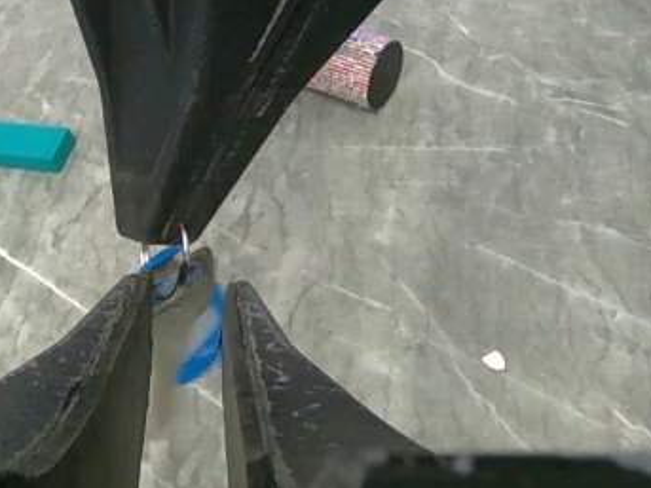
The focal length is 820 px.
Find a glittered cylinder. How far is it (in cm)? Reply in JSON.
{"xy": [359, 78], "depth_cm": 43.0}
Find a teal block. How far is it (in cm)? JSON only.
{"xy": [0, 145], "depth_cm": 48.6}
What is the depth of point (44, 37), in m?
0.563
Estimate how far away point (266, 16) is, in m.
0.114
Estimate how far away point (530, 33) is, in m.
0.458
